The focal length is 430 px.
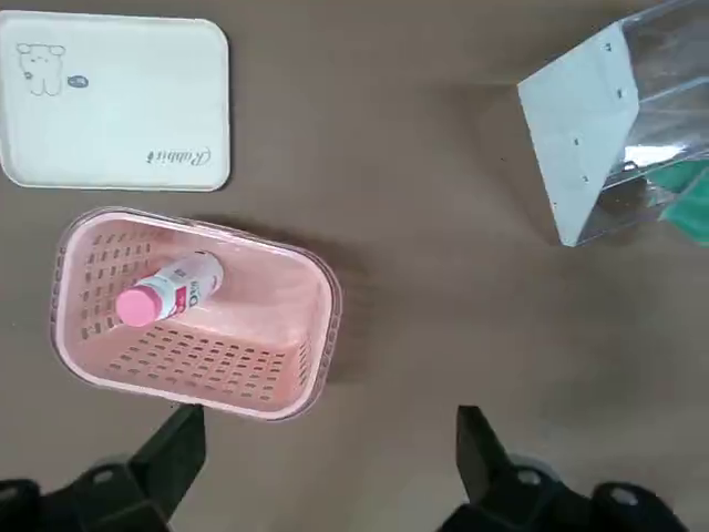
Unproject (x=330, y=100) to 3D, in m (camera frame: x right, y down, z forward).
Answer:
(-0.035, -0.234, 0.585)

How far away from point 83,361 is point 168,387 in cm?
9.4

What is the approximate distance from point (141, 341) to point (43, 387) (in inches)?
8.89

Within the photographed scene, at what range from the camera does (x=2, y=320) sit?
622mm

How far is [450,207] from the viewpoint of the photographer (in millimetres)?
615

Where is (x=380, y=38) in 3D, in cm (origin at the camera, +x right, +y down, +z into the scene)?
(3.2, -31.4, 57.3)

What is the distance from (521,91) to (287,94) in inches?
12.54

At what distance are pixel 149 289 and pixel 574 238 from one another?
53.5 cm

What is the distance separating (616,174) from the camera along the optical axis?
1.652ft

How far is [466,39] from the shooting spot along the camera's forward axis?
577 mm

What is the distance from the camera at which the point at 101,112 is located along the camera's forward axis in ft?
1.886

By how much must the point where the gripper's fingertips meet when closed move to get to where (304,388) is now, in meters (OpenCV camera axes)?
(-0.049, 0.077, 0.317)

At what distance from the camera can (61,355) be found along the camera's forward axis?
1.483ft

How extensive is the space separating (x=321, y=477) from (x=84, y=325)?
416 mm

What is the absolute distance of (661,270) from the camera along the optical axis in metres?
0.640

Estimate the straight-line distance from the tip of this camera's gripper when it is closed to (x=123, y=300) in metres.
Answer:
0.338

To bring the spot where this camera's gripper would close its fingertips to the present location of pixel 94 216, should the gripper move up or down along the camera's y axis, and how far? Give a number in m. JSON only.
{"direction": "up", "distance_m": 0.107}

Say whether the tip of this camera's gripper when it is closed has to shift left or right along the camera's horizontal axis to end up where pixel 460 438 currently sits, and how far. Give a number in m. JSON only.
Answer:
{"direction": "right", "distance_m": 0.042}

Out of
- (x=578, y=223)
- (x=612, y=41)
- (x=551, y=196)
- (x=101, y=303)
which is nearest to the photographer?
(x=612, y=41)

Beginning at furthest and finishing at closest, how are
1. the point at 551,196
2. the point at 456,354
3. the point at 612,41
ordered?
the point at 456,354 → the point at 551,196 → the point at 612,41

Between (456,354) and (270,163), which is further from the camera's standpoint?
(456,354)

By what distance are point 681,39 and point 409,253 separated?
0.379 m

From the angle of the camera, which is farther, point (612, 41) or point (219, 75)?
point (219, 75)

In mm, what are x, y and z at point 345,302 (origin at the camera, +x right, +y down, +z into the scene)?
(-17, 44, 633)

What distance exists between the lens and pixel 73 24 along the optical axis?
21.80 inches

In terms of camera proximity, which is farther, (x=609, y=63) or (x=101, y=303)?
(x=101, y=303)

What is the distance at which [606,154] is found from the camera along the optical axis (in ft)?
1.486
